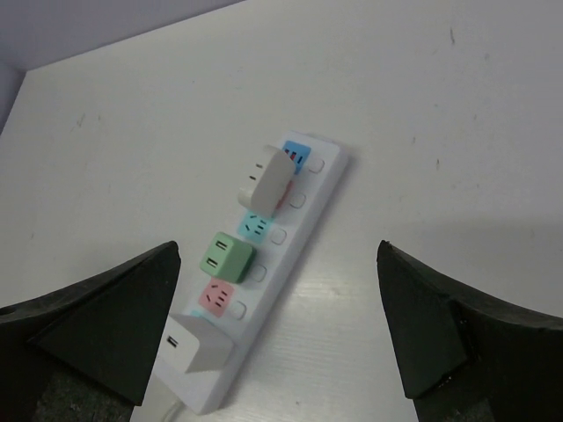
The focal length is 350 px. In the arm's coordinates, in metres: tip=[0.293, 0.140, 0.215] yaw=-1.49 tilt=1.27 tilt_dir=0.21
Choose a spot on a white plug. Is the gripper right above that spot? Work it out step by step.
White plug: at (262, 189)
Going straight down, the gripper lands at: (370, 301)
Gap right in the image: about -0.079 m
Gap up in the image: about 0.099 m
Image right, in the arm's axes = (cos(yaw), sin(yaw)) = (cos(-1.49), sin(-1.49)) = (0.081, -0.997)
Image up, in the arm's axes = (-sin(yaw), cos(yaw)) = (0.997, 0.081)
Move = gap right * image right + gap up * image up = -0.079 * (0.081, -0.997) + 0.099 * (0.997, 0.081) = (0.092, 0.087) m
Goal = tip + move = (0.293, 0.140) + (0.092, 0.087) = (0.385, 0.227) m
Distance to move = sqrt(0.092^2 + 0.087^2) = 0.127 m
Lined up (within 0.02 m)? 0.127 >= 0.02, so no
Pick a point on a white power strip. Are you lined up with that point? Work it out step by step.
White power strip: at (278, 239)
Going straight down, the gripper lands at: (370, 301)
Gap right in the image: about -0.081 m
Gap up in the image: about 0.061 m
Image right, in the arm's axes = (cos(yaw), sin(yaw)) = (cos(-1.49), sin(-1.49)) = (0.081, -0.997)
Image up, in the arm's axes = (-sin(yaw), cos(yaw)) = (0.997, 0.081)
Move = gap right * image right + gap up * image up = -0.081 * (0.081, -0.997) + 0.061 * (0.997, 0.081) = (0.054, 0.086) m
Goal = tip + move = (0.293, 0.140) + (0.054, 0.086) = (0.347, 0.226) m
Distance to move = sqrt(0.054^2 + 0.086^2) = 0.102 m
Lined up (within 0.02 m)? 0.102 >= 0.02, so no
